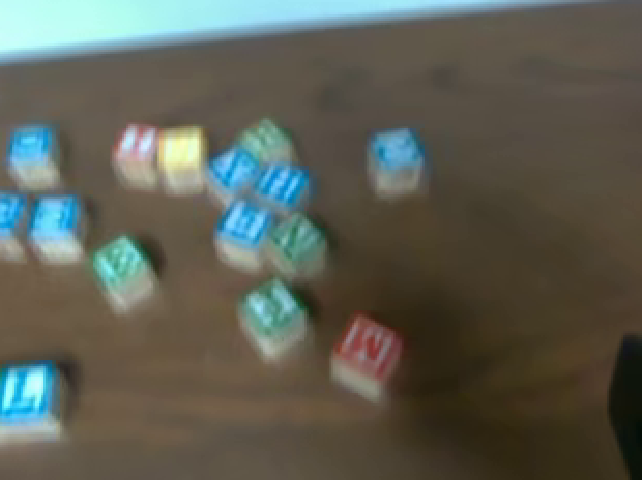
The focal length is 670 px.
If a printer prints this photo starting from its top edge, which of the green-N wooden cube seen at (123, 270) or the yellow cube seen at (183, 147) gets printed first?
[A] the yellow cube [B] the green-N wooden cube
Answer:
A
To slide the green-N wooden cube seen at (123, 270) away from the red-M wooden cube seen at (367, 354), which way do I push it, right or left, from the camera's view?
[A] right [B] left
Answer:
B
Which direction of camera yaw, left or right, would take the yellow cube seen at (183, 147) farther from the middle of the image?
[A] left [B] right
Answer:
B
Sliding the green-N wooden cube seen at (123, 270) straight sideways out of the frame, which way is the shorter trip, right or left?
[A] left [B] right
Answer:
A
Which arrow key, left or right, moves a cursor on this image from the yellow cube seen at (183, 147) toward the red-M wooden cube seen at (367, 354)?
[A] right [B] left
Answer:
A
